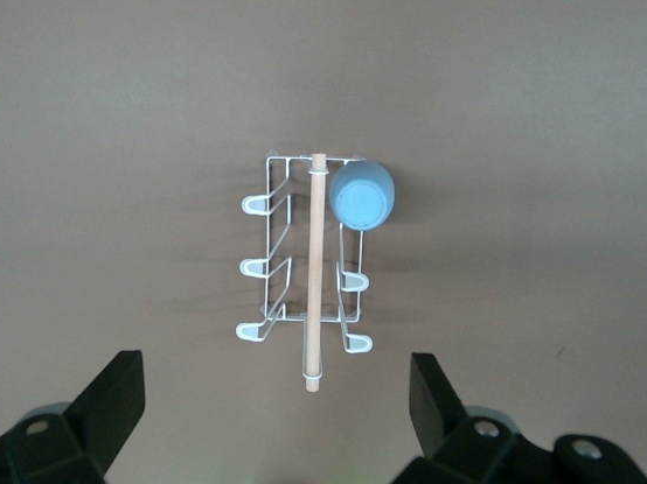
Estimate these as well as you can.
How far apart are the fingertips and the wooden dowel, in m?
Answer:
0.292
